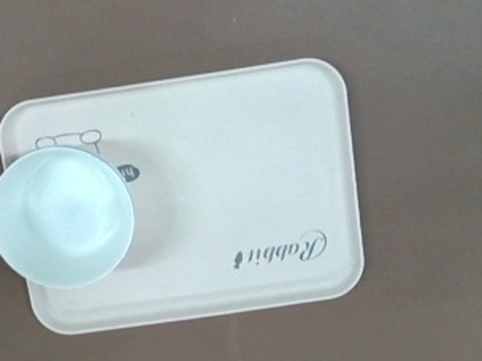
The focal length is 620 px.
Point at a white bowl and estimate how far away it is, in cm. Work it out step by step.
Location: (59, 208)
Opposite edges: (61, 148), (61, 287)
Span in pixels = 287 - 148 = 139 px
Physical span ~ 11.6 cm
Depth = focal length * physical span / span in pixels = 620 * 11.6 / 139 = 51.7 cm
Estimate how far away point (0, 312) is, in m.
0.57
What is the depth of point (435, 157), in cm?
54.4
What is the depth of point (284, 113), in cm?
53.6
